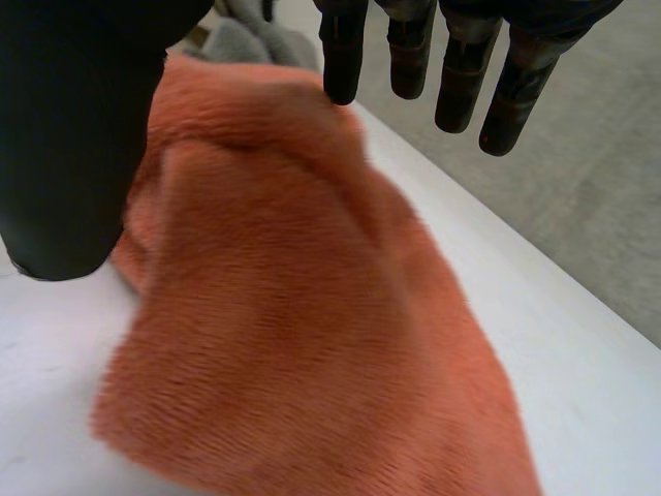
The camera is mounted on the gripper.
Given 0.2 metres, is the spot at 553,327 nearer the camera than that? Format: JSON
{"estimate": false}
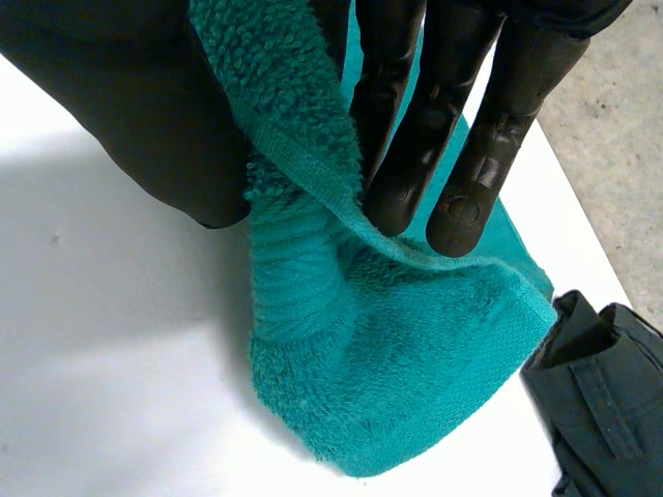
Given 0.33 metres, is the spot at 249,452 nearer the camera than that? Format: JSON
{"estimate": true}
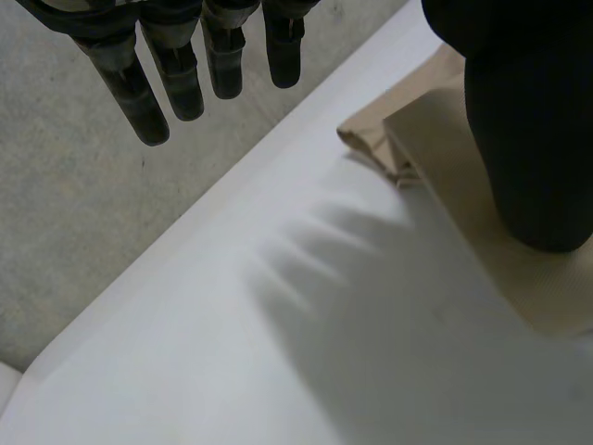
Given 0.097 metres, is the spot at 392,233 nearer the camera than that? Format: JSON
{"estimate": false}
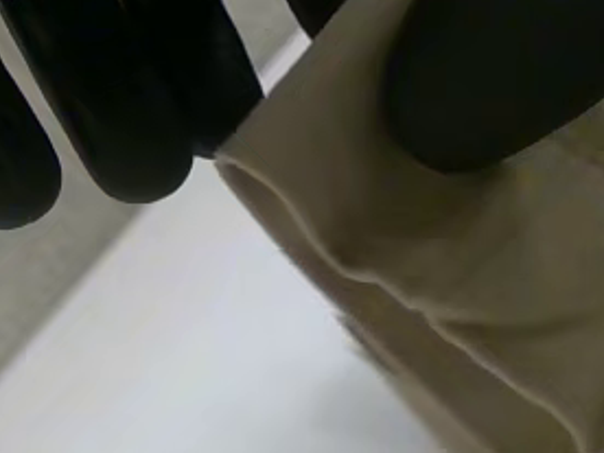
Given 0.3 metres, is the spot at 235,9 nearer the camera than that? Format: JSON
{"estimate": false}
